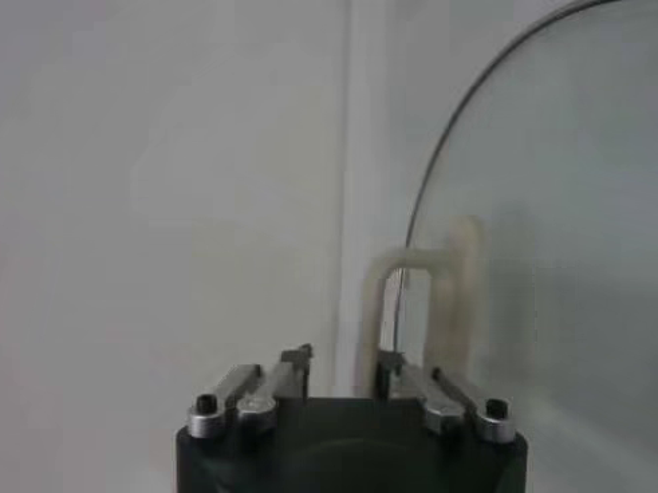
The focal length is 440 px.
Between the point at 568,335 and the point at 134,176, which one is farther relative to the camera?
the point at 134,176

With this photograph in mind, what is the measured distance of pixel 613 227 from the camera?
0.167 m

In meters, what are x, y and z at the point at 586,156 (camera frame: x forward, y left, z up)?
(0.181, -0.105, 0.037)

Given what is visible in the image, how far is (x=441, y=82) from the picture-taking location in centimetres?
30.4

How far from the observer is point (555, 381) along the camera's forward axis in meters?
0.193

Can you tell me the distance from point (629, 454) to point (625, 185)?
9.7cm

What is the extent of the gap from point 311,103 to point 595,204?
436mm

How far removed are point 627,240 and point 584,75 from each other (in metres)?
0.071

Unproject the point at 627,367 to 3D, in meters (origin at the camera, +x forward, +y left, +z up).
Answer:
(0.159, -0.108, -0.044)

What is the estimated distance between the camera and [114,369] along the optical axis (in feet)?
1.781

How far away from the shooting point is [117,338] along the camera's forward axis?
541mm

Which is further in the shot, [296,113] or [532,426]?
[296,113]

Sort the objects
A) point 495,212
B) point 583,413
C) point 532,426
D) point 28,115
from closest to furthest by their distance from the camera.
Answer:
point 583,413 < point 532,426 < point 495,212 < point 28,115

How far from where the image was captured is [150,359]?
0.549m

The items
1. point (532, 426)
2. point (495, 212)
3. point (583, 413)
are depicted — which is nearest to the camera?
point (583, 413)

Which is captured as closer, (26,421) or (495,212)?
(495,212)

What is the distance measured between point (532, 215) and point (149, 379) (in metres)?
0.504

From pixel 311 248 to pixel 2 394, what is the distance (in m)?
0.418

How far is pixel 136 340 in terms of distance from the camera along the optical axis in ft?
1.786

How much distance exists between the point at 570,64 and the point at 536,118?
2.7cm

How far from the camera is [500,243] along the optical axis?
25.4 cm

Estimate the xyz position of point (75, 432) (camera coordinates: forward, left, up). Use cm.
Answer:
(54.1, 31.8, -23.2)

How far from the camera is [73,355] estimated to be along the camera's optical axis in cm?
53.4
